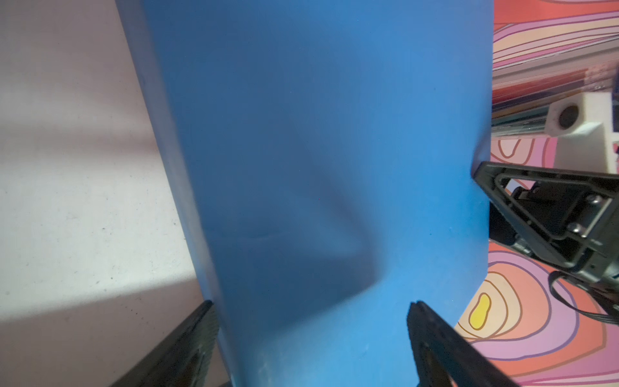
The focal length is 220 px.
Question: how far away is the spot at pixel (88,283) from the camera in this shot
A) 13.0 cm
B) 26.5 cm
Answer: A)

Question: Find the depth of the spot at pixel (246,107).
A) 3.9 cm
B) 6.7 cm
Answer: B)

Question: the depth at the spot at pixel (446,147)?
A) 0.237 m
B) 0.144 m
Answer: B)

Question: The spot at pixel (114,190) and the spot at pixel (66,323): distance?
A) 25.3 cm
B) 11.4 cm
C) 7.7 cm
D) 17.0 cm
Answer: C)

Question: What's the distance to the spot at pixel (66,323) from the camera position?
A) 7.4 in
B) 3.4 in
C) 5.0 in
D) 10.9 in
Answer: C)

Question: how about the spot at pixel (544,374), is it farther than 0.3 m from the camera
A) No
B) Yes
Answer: B)

